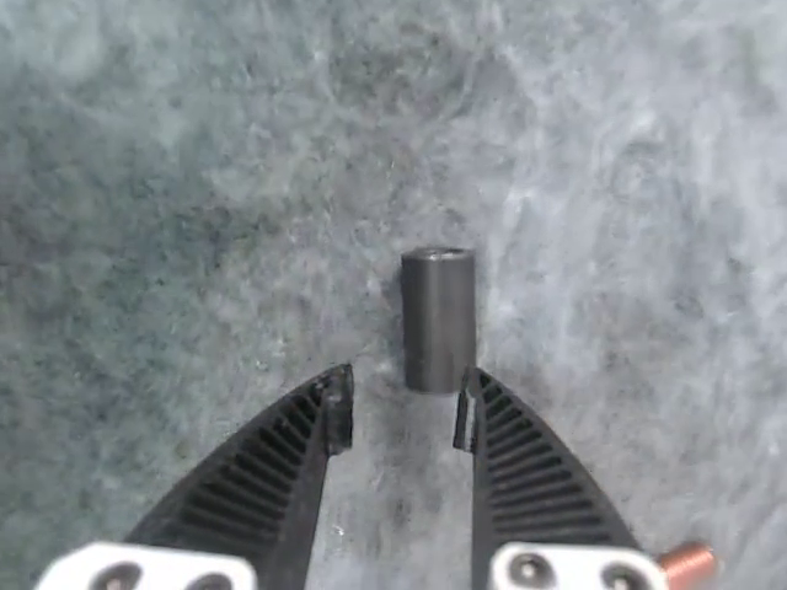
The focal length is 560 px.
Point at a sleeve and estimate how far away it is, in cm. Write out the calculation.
Location: (439, 320)
Opposite edges: (403, 320), (475, 319)
Apparent span = sqrt((475 - 403)^2 + (320 - 319)^2) = 72 px
Physical span ≈ 1.9 cm
Distance from the camera = focal length * physical span / apparent span = 560 * 1.9 / 72 = 14.8 cm
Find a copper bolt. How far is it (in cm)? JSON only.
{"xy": [688, 564], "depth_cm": 17.3}
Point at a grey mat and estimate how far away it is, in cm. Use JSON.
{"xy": [186, 184], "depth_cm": 14.1}
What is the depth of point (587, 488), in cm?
9.0
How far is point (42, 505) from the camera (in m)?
0.148
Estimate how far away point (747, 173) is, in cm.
16.1
